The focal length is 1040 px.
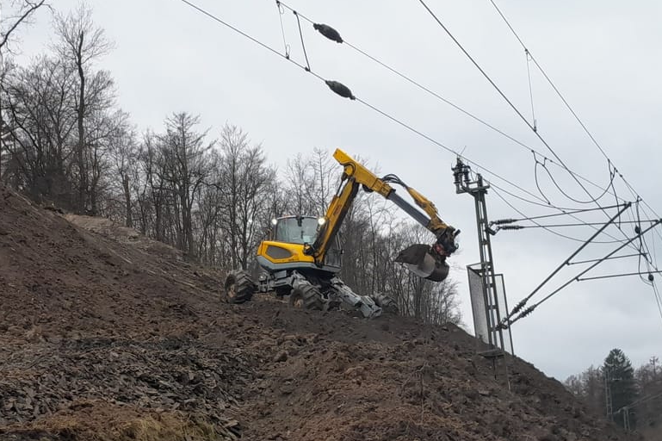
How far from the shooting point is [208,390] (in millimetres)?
14622

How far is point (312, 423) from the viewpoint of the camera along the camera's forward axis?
13.3 meters

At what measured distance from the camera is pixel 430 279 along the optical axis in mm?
22690

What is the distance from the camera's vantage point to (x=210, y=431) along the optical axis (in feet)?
41.2

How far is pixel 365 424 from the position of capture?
12.0 m

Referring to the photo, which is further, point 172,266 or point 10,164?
point 10,164

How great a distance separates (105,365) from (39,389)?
243 cm

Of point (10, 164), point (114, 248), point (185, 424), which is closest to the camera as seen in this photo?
point (185, 424)

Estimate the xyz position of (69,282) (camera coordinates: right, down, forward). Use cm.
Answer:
(-531, 127, 2085)

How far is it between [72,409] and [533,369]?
64.5ft

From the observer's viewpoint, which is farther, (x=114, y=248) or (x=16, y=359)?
(x=114, y=248)

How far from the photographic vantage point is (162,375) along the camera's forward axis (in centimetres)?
1418

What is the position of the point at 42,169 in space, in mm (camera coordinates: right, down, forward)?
(-11638, -2035, 41852)

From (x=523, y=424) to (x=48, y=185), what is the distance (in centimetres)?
2871

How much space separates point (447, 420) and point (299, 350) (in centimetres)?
476

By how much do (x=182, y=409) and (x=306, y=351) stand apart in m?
4.42

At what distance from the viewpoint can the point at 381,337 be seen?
21724mm

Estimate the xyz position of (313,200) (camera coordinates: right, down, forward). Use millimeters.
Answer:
(-1015, -1059, 58879)

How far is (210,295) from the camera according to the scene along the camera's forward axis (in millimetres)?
28014

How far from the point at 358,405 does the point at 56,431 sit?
16.0 feet

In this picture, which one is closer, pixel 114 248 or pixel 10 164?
pixel 114 248

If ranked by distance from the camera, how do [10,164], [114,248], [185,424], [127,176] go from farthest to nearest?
1. [127,176]
2. [10,164]
3. [114,248]
4. [185,424]

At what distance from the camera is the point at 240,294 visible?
1010 inches
